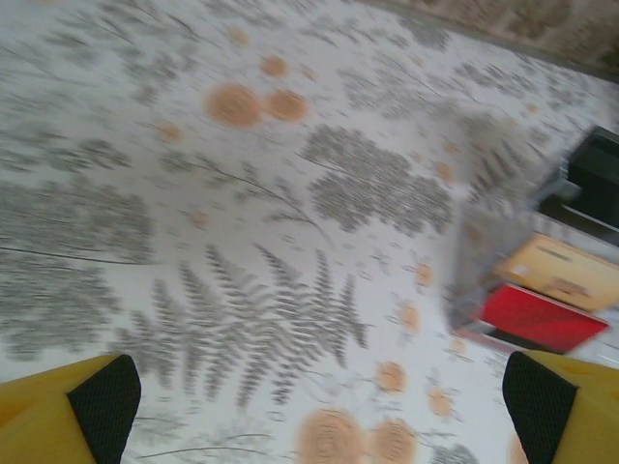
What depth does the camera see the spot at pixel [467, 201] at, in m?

0.316 m.

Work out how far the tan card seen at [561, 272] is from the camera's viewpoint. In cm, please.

24.4 cm.

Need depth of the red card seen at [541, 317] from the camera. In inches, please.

9.9 in.

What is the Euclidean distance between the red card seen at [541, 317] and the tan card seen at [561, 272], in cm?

3.4 cm.

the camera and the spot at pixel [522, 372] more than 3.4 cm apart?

Yes.

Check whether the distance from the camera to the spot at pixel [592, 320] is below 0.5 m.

Yes.

